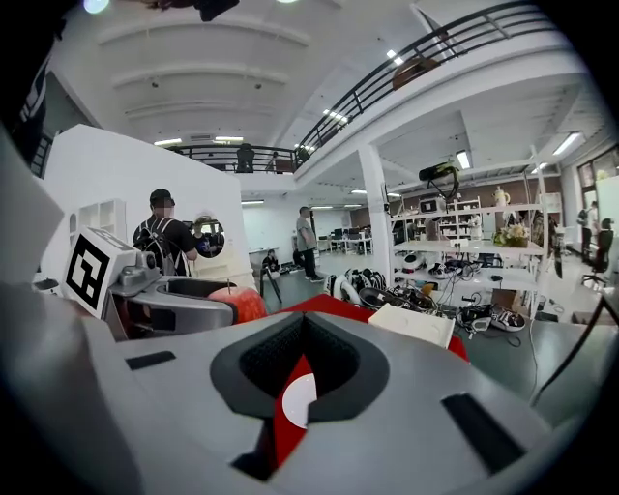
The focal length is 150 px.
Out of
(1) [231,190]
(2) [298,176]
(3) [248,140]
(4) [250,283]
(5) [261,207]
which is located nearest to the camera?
(4) [250,283]

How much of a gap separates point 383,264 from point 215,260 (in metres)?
2.43

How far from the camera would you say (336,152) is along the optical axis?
2504 millimetres

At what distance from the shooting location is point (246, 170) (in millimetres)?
3685

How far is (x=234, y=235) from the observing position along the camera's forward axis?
196.2 cm

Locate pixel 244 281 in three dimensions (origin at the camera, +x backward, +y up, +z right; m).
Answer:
(-1.635, -0.454, -0.775)

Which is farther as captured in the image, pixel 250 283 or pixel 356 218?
pixel 356 218

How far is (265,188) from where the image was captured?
3.56 m

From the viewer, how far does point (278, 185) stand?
12.234ft

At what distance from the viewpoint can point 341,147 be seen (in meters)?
2.36

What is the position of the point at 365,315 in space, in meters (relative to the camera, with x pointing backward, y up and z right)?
(-0.581, -0.315, 0.246)

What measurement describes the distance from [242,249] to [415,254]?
2641 mm

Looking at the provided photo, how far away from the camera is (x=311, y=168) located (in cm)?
327.7

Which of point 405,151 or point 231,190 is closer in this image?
point 231,190

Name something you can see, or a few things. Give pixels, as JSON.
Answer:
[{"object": "apple", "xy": [239, 305]}]

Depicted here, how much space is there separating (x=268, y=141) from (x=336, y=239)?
521.4 centimetres

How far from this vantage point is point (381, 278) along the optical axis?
2053mm

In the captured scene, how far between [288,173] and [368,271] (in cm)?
364.5
